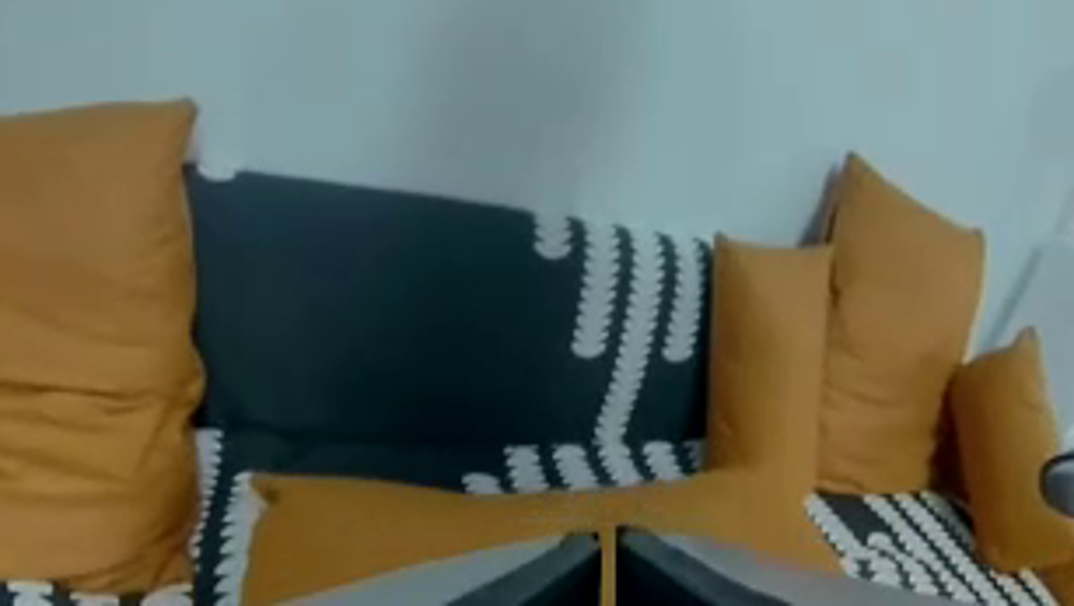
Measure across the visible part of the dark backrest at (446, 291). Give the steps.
Real size ≈ 29.7 cm
Opposite edges: (437, 445), (452, 200)
Size in pixels = √((452 - 437)² + (445 - 200)²) = 245 px
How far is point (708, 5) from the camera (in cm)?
61.0
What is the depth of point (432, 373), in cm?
59.9
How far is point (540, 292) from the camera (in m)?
0.63
